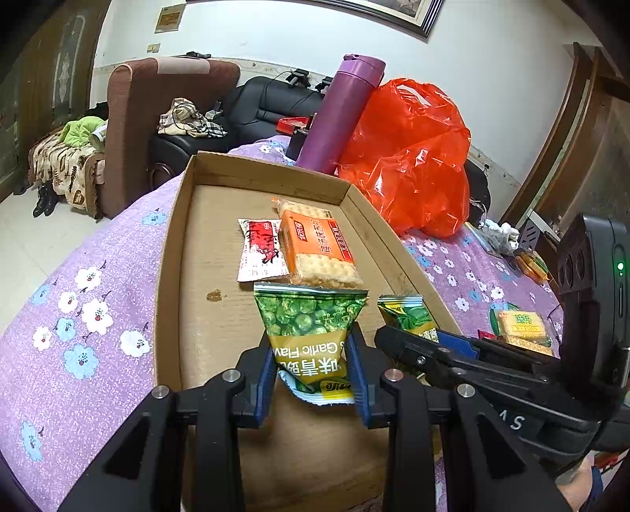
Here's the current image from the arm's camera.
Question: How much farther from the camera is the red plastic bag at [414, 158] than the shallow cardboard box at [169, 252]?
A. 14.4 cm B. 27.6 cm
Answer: A

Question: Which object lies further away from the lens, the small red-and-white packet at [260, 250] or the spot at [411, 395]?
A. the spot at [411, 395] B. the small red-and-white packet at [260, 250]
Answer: B

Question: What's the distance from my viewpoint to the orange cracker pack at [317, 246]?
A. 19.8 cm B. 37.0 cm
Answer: A

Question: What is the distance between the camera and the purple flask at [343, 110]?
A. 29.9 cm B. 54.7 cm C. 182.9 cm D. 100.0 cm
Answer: A

